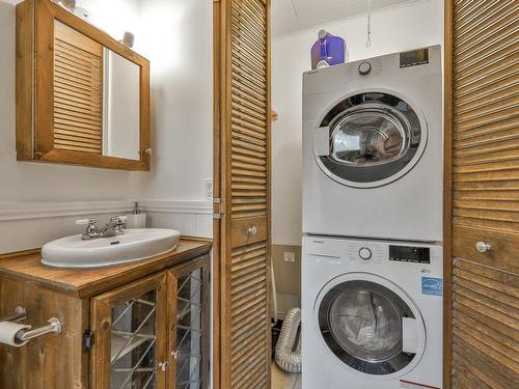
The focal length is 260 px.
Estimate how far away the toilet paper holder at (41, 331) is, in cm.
73.4
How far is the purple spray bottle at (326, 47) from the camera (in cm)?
175.4
